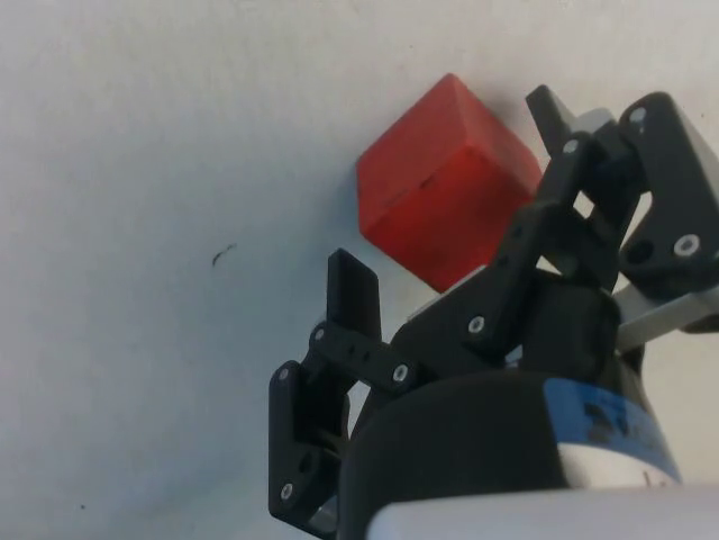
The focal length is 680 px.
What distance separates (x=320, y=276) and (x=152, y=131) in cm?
9.3

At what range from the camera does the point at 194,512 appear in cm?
41.9

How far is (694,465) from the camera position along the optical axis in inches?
15.57

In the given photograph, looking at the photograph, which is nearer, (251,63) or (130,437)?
(251,63)

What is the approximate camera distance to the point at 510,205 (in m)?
0.219

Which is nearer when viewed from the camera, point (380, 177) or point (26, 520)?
point (380, 177)

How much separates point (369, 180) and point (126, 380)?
0.582 feet

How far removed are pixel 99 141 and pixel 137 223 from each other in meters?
0.038

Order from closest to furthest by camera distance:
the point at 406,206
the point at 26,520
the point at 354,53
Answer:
the point at 406,206 → the point at 354,53 → the point at 26,520

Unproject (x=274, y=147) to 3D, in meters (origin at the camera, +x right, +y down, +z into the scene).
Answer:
(-0.034, -0.052, 0.263)

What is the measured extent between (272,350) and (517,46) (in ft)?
0.582

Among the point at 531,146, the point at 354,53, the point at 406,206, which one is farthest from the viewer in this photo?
the point at 531,146

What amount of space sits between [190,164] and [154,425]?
0.537 feet

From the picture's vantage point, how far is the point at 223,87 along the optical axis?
24.8 cm

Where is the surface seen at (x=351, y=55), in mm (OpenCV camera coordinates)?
(-4, -80, 241)

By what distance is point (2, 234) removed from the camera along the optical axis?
0.943 ft

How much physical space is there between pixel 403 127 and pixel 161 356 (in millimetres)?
169

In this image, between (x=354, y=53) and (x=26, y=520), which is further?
(x=26, y=520)

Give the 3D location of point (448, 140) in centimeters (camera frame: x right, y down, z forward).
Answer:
(2.7, -4.5, 21.6)

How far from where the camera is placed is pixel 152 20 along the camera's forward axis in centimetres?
23.3

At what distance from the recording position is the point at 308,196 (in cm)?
27.7

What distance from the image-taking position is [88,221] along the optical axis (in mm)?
284

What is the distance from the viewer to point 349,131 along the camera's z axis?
259 mm
